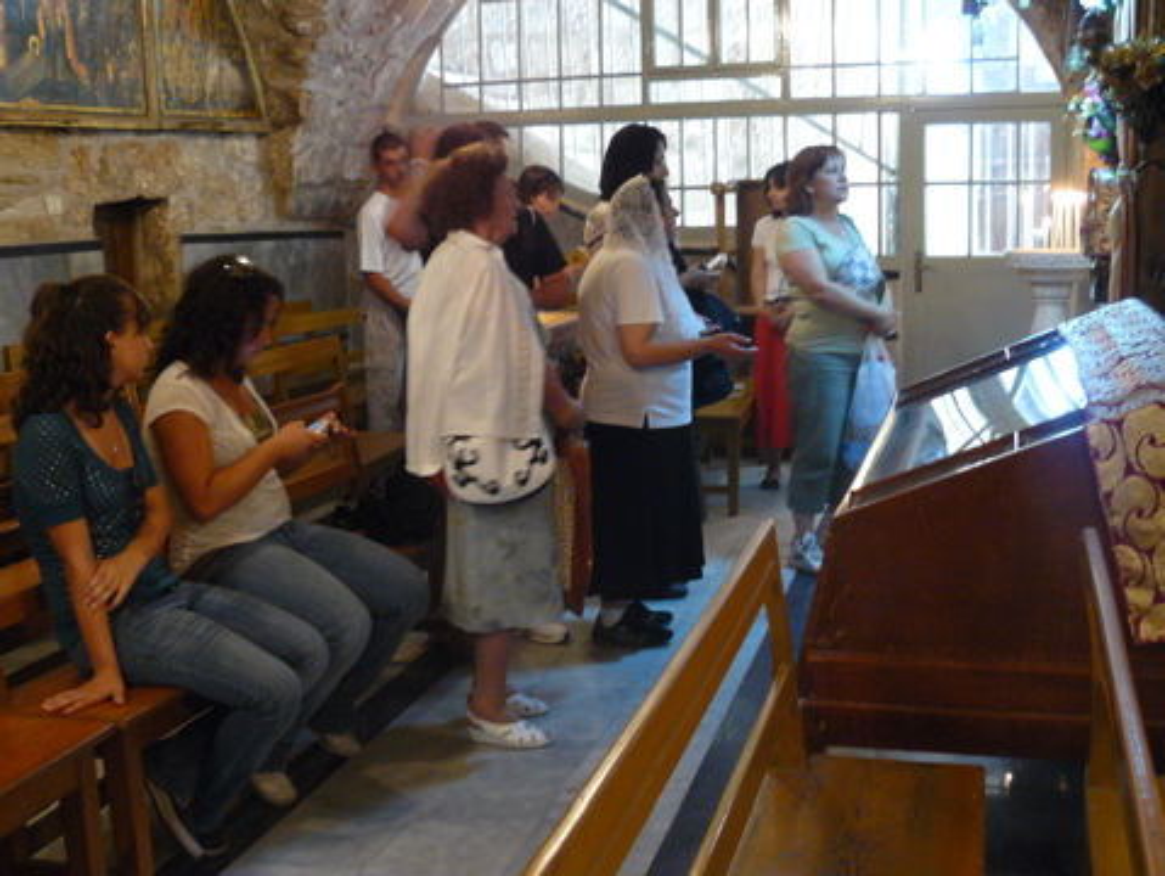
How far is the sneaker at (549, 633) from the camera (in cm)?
482.8
